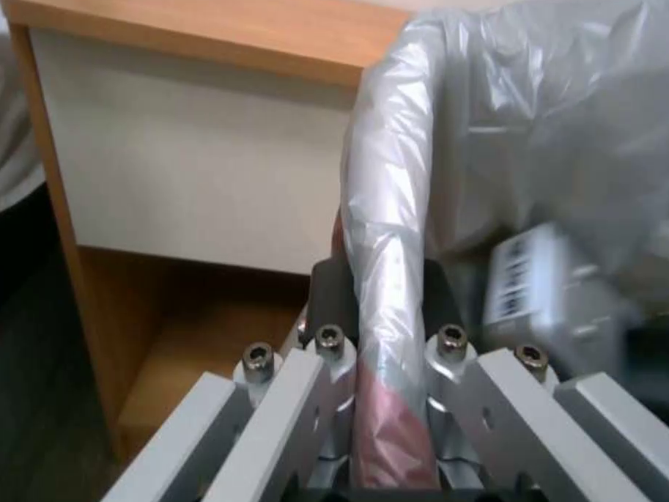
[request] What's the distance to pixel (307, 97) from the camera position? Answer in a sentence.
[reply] Pixel (307, 97) lies at roughly 27.7 cm from the camera.
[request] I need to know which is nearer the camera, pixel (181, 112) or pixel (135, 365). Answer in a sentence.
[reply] Measured from the camera, the closer of pixel (181, 112) and pixel (135, 365) is pixel (181, 112).
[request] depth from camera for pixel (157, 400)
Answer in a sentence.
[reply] The camera depth at pixel (157, 400) is 49.9 cm.
